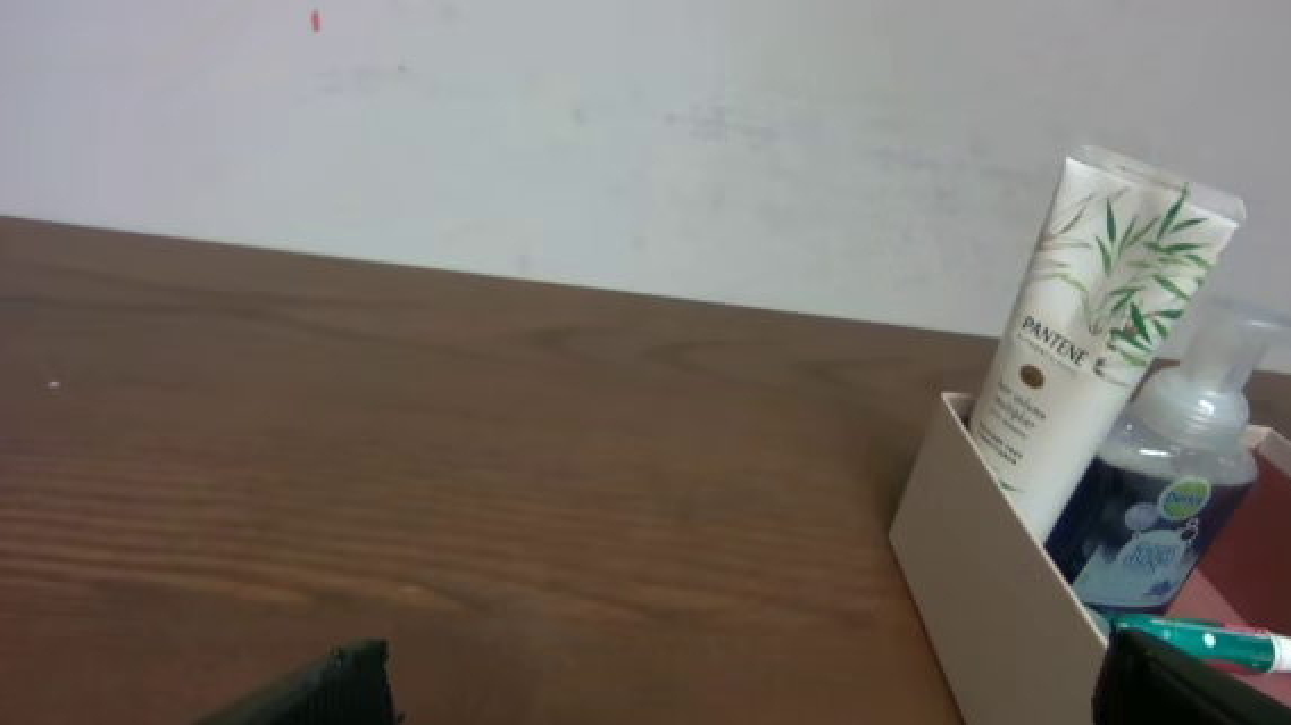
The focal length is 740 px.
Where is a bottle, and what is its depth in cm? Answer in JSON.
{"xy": [1167, 480], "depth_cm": 31.7}
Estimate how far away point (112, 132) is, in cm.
50.8
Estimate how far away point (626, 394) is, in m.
0.475
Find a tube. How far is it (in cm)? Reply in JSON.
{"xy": [1142, 226], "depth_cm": 26.1}
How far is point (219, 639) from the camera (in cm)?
27.5
